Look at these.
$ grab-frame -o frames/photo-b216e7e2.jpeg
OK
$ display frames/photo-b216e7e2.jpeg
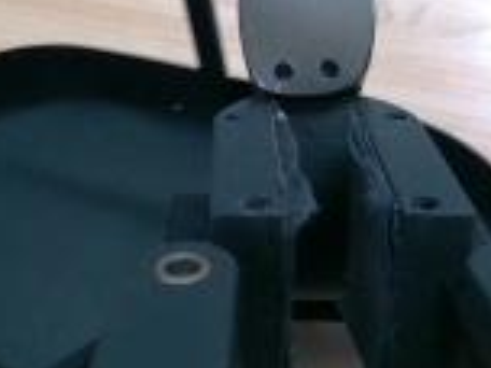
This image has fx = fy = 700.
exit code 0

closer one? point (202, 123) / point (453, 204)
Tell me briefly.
Point (453, 204).
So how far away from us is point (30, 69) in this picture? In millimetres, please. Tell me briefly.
Close to 353 mm.
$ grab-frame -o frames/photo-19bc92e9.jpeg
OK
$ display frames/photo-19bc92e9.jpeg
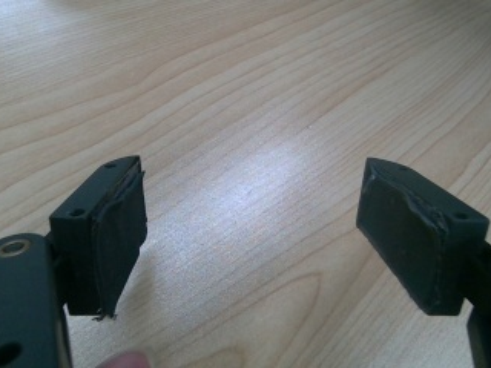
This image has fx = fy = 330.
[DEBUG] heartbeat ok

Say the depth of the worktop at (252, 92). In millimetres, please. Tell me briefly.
Looks like 171 mm.
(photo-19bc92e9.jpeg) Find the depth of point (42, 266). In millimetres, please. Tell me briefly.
61 mm from the camera.
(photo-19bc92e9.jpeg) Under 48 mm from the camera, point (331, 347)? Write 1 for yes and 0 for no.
0
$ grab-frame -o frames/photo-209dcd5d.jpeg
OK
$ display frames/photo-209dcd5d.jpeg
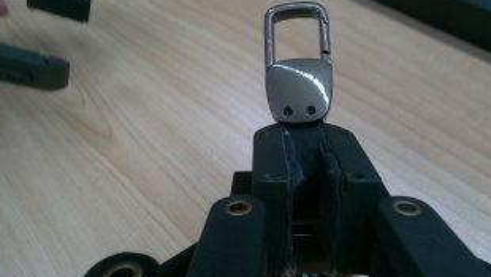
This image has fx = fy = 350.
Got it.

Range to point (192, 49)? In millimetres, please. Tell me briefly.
Depth: 263 mm.
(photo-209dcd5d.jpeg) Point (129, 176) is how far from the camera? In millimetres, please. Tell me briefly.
The camera is 220 mm from point (129, 176).
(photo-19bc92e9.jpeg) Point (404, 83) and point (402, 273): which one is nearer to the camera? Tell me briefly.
That's point (402, 273).
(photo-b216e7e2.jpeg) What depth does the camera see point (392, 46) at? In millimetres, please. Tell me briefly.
It's roughly 368 mm from the lens.
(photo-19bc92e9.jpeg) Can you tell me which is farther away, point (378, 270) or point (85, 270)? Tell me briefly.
The more distant is point (378, 270).
